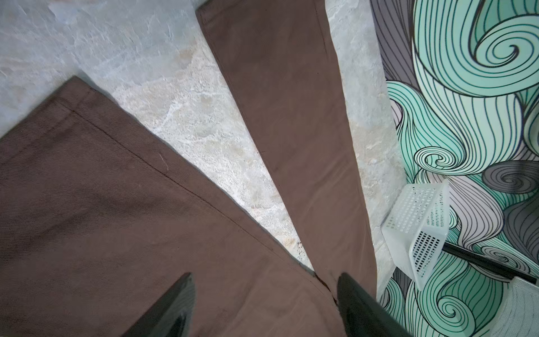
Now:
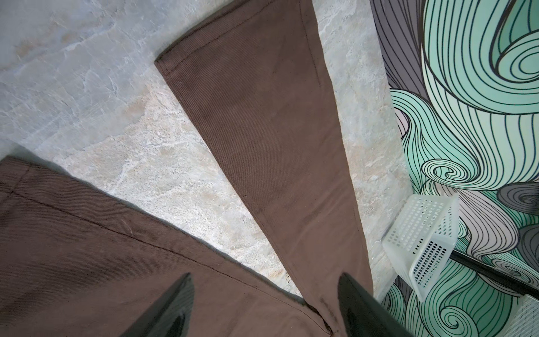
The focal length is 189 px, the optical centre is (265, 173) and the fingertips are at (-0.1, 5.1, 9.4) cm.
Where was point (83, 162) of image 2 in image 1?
[139, 96]
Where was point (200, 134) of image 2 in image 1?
[228, 86]
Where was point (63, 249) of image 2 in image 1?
[108, 177]
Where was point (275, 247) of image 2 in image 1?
[289, 210]
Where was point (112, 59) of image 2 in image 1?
[172, 9]
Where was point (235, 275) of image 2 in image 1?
[254, 233]
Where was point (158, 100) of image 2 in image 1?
[202, 52]
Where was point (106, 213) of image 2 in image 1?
[147, 148]
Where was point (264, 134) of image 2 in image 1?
[280, 94]
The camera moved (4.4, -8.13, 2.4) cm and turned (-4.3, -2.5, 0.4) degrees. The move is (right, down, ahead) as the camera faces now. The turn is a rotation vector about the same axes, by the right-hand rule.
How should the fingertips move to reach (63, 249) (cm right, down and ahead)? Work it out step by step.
Same point in image 1: (108, 177)
Lens distortion: small
Corrected for the turn = (108, 177) rotated by (4.3, 2.5, -0.4) degrees = (121, 164)
Shift in y = 164 - 249 = -85 px
Pixels from centre = 164 - 173 = -9 px
Depth = (focal length · move down - pixels from centre · move ahead) / shift = (189 · (-8.13) - (-9) · 2.4) / (-85) = (-1536.57 - (-21.6)) / (-85) = -1514.97 / (-85) = 17.8 cm
Right of the camera ≈ -19.1 cm
Down from the camera ≈ 6.8 cm
From the fingertips = (right, down, depth) - fingertips = (-19.1, 6.8, 17.8) - (-0.1, 5.1, 9.4) = (-19.0, 1.7, 8.4) cm
If I closed now, would that point be between the fingertips? no
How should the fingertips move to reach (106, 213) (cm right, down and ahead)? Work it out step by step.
Same point in image 1: (147, 148)
Lens distortion: small
Corrected for the turn = (147, 148) rotated by (4.3, 2.5, -0.4) degrees = (157, 135)
Shift in y = 135 - 213 = -78 px
Pixels from centre = 135 - 173 = -38 px
Depth = (focal length · move down - pixels from centre · move ahead) / shift = (189 · (-8.13) - (-38) · 2.4) / (-78) = (-1536.57 - (-91.2)) / (-78) = -1445.37 / (-78) = 18.5 cm
Right of the camera ≈ -15.6 cm
Down from the camera ≈ 3.7 cm
From the fingertips = (right, down, depth) - fingertips = (-15.6, 3.7, 18.5) - (-0.1, 5.1, 9.4) = (-15.5, -1.4, 9.1) cm
If I closed now, would that point be between the fingertips? no
